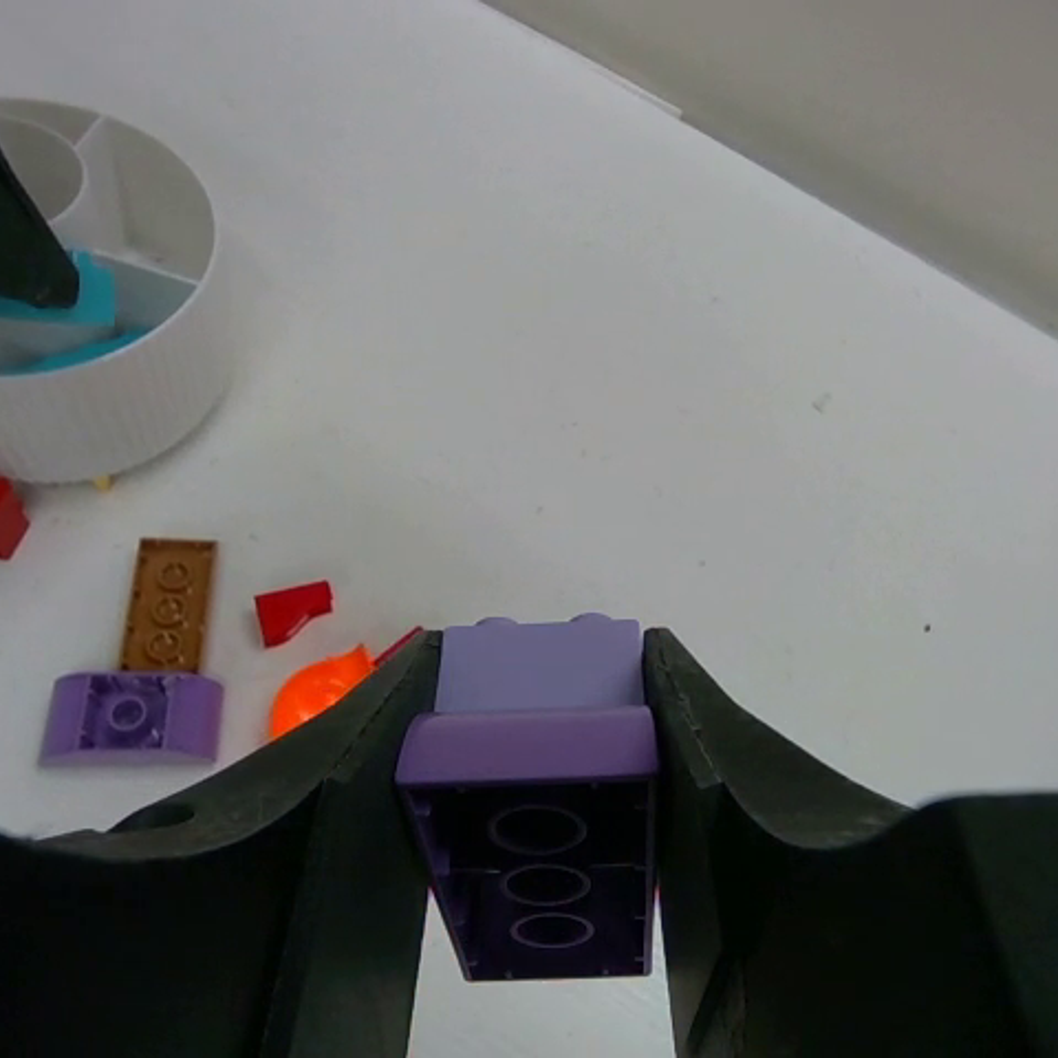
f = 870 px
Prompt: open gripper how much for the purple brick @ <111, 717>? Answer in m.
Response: Roughly 0.034 meters

